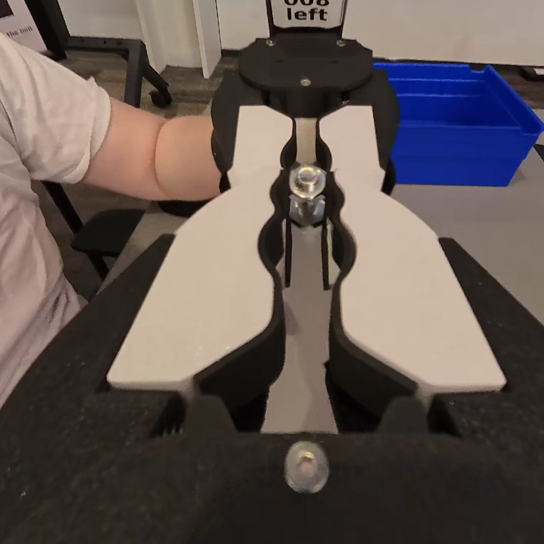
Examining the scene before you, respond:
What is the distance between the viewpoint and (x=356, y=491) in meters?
0.05

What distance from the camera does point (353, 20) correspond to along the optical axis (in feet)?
7.77

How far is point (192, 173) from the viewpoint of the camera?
0.42m

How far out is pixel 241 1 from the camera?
236.9cm

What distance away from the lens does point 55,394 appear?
0.225 feet

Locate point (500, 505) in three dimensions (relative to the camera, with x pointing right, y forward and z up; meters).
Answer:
(0.028, 0.049, -0.027)

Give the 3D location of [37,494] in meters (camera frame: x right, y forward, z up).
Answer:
(-0.029, 0.059, -0.027)

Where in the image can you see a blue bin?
(460, 126)

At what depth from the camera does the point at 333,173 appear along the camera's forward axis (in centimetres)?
11.5

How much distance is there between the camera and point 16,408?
67 mm

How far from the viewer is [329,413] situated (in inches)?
13.31
